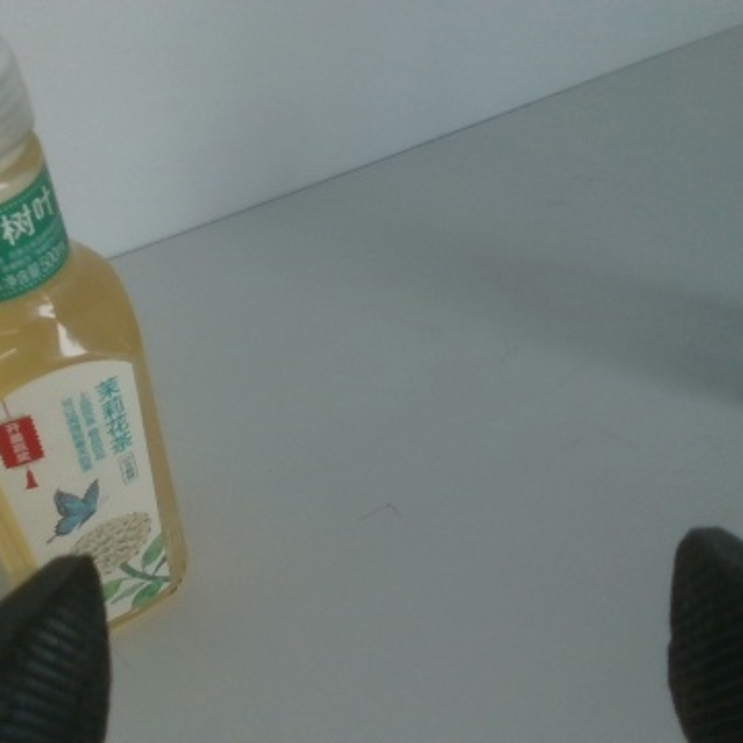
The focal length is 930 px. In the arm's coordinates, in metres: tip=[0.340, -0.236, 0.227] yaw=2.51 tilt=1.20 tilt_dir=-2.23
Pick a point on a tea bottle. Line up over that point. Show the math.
Tea bottle: pixel (36, 353)
Spot straight below the gripper: below the picture
Offset right in the picture ≈ -0.087 m
Offset up in the picture ≈ 0.120 m
Picture right, in the arm's axes = (cos(yaw), sin(yaw)) = (cos(2.51), sin(2.51)) = (-0.807, 0.590)
Picture up, in the arm's axes = (-sin(yaw), cos(yaw)) = (-0.590, -0.807)
Move = offset right × picture right + offset up × picture up = -0.087 × (-0.807, 0.590) + 0.120 × (-0.590, -0.807) = (-0.001, -0.148) m
Target = tip + move = (0.340, -0.236) + (-0.001, -0.148) = (0.339, -0.384) m
Length of the move = √((-0.001)² + (-0.148)²) = 0.148 m
Already lined up (within 0.02 m)? 0.148 ≥ 0.02, so no
